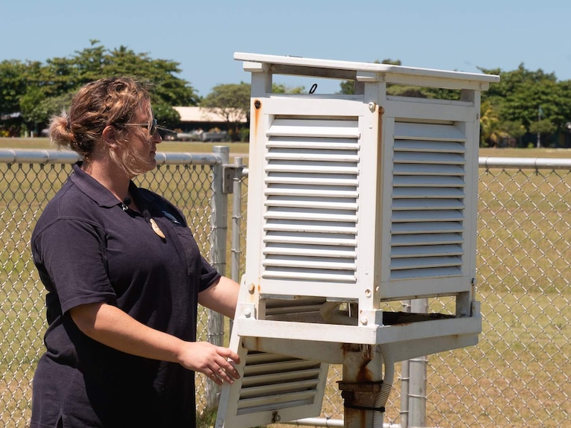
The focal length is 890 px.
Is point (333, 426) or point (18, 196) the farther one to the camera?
point (18, 196)

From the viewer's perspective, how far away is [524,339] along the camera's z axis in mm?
7315

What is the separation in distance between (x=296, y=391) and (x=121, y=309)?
0.88 meters

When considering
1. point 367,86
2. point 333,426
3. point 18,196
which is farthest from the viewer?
point 18,196

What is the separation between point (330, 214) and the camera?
249cm

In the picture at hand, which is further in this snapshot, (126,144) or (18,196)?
(18,196)

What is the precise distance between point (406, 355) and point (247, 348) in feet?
1.62

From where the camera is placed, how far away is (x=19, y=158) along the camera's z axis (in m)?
3.79

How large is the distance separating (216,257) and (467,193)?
245cm

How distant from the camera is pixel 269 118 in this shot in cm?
253

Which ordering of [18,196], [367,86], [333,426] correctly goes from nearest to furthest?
[367,86]
[333,426]
[18,196]

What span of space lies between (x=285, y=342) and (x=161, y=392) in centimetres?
41

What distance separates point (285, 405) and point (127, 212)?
37.0 inches

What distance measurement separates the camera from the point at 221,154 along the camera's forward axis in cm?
499

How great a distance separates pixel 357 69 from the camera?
244cm

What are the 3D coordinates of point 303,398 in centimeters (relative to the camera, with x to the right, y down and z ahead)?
(6, 67, 322)

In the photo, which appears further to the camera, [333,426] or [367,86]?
[333,426]

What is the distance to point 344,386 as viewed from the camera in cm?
280

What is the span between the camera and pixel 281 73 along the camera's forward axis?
105 inches

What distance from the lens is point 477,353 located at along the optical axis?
697cm

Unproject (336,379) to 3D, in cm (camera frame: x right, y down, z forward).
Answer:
(37, 119, 642)

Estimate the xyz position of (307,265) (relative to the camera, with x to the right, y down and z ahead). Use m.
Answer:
(0.06, 0.14, 2.50)

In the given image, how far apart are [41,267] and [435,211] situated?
3.89 feet
